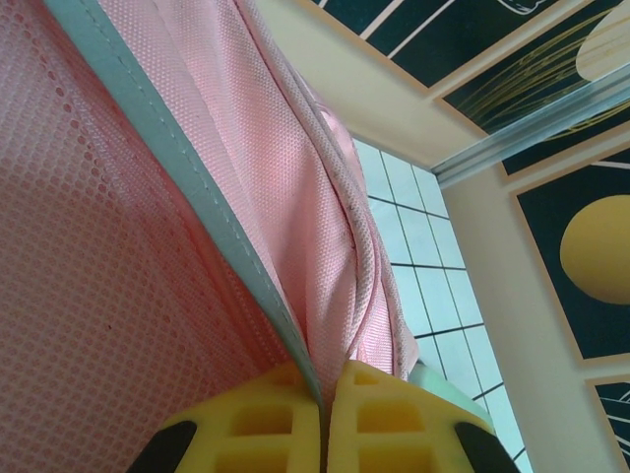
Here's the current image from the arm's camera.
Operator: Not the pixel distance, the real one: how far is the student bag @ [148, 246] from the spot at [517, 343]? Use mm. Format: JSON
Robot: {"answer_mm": 755}
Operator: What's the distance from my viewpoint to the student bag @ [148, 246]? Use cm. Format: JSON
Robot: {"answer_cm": 12.4}
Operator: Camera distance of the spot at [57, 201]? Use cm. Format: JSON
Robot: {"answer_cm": 11.6}
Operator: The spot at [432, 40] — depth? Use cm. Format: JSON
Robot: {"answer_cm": 47.4}
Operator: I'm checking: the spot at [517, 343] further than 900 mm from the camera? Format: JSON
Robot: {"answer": false}
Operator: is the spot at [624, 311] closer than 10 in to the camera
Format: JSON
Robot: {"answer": false}
